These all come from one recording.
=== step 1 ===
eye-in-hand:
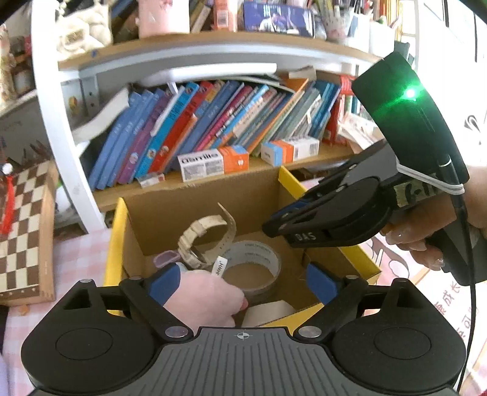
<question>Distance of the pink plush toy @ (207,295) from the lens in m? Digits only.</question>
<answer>0.202</answer>
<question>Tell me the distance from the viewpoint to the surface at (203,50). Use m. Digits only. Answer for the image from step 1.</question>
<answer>0.394</answer>
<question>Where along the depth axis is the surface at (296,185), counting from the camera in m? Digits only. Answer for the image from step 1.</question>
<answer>0.293</answer>
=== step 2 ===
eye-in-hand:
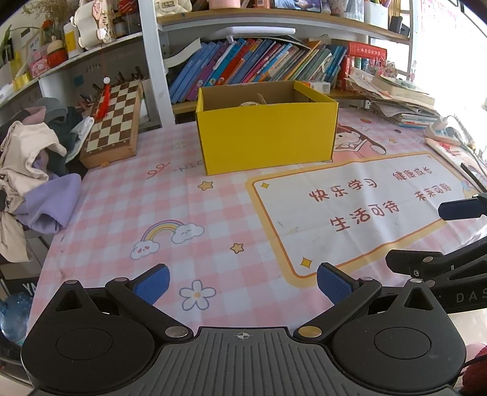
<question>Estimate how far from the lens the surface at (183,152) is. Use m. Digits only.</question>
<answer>0.474</answer>
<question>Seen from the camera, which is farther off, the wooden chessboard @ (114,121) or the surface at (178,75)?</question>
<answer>surface at (178,75)</answer>
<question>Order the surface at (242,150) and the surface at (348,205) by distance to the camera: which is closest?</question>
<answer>surface at (348,205)</answer>
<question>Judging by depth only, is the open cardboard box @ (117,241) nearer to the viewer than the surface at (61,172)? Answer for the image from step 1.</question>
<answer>Yes.</answer>
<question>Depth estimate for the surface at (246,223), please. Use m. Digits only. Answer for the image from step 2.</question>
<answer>0.305</answer>
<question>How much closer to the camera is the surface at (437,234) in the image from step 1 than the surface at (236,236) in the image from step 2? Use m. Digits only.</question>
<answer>0.179</answer>
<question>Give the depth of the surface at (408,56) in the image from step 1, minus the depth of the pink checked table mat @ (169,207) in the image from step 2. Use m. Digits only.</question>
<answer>0.094</answer>
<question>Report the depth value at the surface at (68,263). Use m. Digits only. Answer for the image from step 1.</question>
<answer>0.319</answer>
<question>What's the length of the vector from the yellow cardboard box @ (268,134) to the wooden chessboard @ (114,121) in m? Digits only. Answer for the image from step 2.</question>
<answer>0.400</answer>
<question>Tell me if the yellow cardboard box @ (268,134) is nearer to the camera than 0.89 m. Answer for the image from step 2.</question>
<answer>Yes.</answer>
